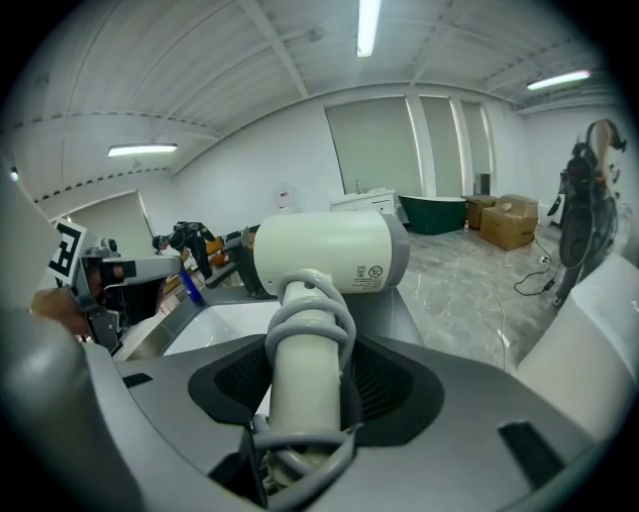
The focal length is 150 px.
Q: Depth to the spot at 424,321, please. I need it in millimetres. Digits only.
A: 917
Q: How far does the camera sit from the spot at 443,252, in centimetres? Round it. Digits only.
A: 162
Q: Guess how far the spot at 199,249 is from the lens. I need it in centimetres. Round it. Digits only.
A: 202
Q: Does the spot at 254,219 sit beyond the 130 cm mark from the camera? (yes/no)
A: yes
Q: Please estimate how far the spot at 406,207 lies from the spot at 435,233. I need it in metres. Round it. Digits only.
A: 0.64
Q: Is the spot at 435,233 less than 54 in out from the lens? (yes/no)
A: no
